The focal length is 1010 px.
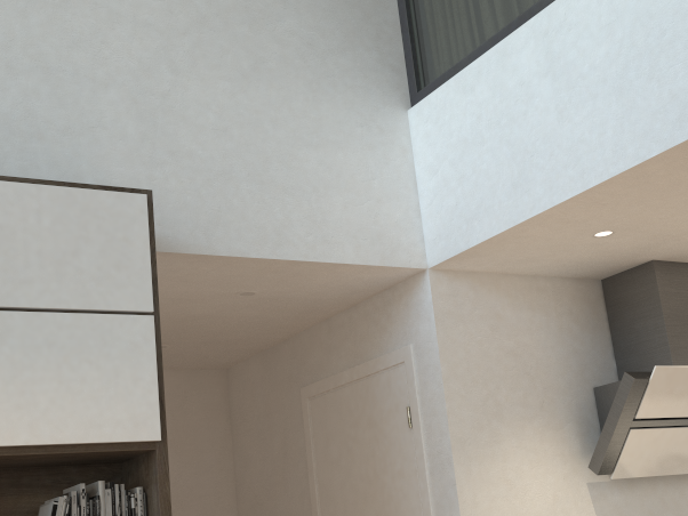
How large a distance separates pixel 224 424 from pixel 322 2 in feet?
8.17

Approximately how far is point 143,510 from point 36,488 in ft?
1.16

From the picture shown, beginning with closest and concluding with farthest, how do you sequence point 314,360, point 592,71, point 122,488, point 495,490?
point 122,488 → point 592,71 → point 495,490 → point 314,360

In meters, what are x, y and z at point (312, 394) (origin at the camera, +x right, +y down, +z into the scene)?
(-0.15, 0.66, 4.85)

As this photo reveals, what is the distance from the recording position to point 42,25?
11.7ft

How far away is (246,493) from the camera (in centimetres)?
543

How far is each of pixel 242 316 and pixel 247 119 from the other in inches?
41.6

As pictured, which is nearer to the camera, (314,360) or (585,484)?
(585,484)

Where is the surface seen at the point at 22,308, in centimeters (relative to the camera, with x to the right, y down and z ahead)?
(-92, 15, 289)

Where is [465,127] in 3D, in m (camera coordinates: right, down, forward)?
(0.47, -0.51, 3.96)

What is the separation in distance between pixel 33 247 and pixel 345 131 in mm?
1554

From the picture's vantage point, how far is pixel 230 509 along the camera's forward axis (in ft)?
18.0

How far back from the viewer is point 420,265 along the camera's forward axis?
4101mm

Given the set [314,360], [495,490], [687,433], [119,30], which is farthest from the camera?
[314,360]

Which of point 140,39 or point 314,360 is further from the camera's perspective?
point 314,360

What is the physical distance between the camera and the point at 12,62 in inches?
136

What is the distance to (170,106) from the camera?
12.2ft

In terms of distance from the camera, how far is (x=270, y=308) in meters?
4.48

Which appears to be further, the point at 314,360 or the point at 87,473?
the point at 314,360

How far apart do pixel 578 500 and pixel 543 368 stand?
56cm

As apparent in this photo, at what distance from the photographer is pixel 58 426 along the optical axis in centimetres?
282

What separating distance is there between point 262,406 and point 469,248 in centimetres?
188

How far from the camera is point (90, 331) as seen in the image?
2956 mm
